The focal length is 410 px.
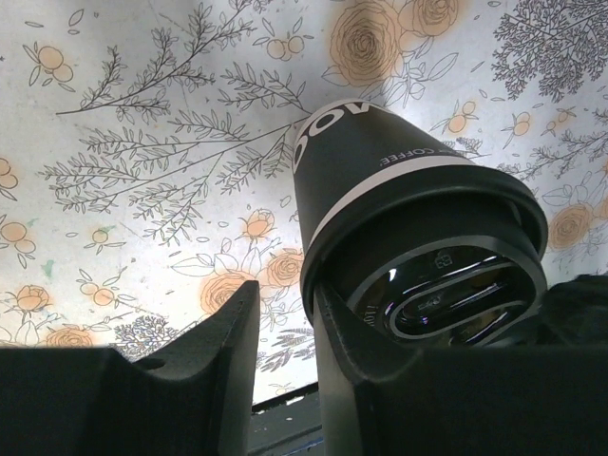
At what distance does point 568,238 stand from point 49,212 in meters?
0.363

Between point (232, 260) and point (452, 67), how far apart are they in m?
0.174

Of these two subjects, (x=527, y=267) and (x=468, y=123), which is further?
(x=468, y=123)

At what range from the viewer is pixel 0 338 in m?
0.242

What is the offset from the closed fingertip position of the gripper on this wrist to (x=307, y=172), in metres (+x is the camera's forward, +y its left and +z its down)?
(0.029, -0.007, -0.044)

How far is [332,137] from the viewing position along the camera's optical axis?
7.15 inches

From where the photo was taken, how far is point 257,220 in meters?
0.250

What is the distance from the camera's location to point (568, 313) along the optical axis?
0.099 meters

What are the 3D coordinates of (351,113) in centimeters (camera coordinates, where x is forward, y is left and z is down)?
(19.5, -2.2, -5.4)

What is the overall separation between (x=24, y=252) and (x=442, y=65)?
258 millimetres

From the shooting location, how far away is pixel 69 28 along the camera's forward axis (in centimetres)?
18.1

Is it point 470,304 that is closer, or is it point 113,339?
point 470,304

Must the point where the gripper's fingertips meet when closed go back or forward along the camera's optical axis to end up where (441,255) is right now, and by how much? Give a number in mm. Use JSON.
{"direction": "back", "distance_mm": 24}

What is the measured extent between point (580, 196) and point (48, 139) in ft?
1.152

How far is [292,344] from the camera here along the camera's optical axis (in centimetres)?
30.3

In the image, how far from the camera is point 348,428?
0.064 meters

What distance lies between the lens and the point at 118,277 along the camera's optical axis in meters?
0.244

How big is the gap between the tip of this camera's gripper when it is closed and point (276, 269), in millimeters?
121

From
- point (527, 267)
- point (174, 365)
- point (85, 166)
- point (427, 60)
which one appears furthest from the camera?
point (427, 60)

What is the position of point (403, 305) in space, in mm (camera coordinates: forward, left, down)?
(129, -31, 24)

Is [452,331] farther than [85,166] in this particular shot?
No

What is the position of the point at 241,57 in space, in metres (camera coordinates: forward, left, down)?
(0.205, 0.031, -0.086)

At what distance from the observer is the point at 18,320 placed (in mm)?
240

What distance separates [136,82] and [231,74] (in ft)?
0.153

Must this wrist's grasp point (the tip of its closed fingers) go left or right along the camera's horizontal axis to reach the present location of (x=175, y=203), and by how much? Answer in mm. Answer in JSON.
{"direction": "left", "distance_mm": 68}

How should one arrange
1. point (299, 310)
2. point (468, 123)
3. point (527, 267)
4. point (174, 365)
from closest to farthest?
point (174, 365), point (527, 267), point (468, 123), point (299, 310)

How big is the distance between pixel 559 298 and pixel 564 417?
0.268 ft
